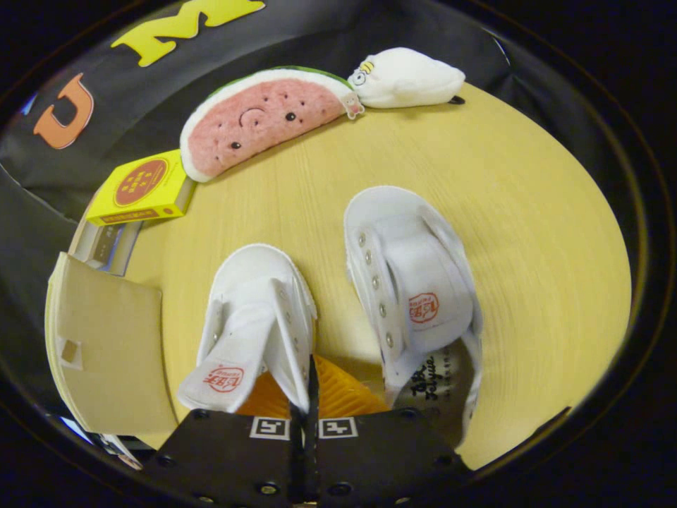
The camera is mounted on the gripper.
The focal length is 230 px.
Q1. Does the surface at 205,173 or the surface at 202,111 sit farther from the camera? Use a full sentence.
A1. Measured from the camera, the farther of the surface at 205,173 and the surface at 202,111 is the surface at 205,173.

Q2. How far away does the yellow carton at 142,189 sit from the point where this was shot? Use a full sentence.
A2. The yellow carton at 142,189 has a depth from the camera of 11.7 inches.

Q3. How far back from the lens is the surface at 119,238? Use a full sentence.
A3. By my estimate, the surface at 119,238 is 12.7 inches from the camera.

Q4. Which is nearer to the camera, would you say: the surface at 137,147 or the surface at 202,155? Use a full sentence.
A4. Comparing the surface at 137,147 with the surface at 202,155, the nearer to the camera is the surface at 202,155.

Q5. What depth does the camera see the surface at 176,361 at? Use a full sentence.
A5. The surface at 176,361 appears at a camera distance of 8.5 inches.

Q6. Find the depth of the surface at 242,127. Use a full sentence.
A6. Seen from the camera, the surface at 242,127 lies at a depth of 9.8 inches.

